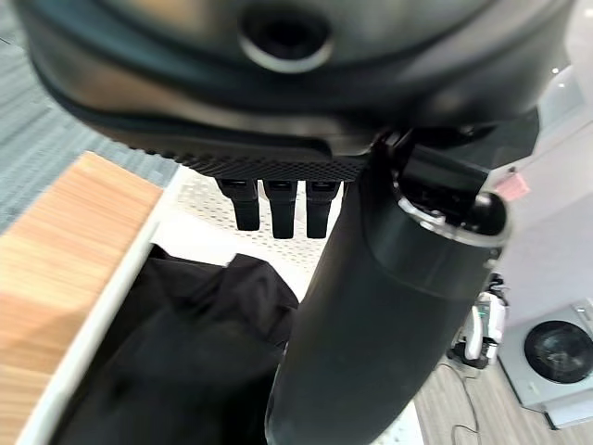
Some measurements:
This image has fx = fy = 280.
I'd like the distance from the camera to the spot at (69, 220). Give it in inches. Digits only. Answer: 10
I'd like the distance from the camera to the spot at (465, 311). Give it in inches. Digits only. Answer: 3
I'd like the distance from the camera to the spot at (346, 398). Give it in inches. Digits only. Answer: 3
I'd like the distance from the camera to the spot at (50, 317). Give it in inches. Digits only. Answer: 8
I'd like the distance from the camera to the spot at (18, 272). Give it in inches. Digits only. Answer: 8
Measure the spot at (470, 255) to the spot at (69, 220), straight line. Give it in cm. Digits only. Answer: 30
